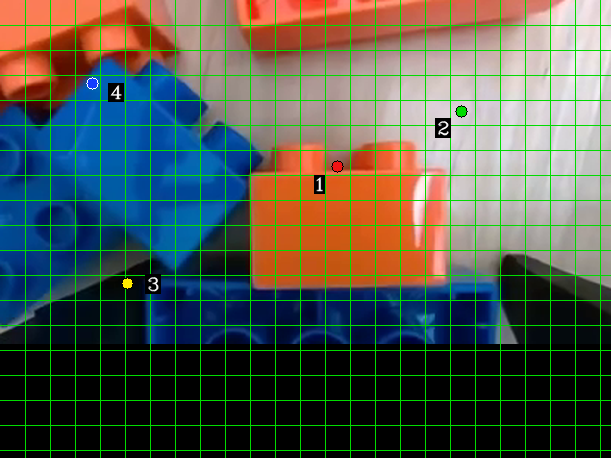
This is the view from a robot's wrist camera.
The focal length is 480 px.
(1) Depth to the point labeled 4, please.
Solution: approximately 67 millimetres
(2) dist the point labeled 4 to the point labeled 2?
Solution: approximately 68 millimetres
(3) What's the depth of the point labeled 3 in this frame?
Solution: approximately 86 millimetres
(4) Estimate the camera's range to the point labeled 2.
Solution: approximately 97 millimetres
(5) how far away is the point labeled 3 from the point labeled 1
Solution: approximately 46 millimetres
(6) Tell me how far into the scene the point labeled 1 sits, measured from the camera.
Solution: approximately 97 millimetres
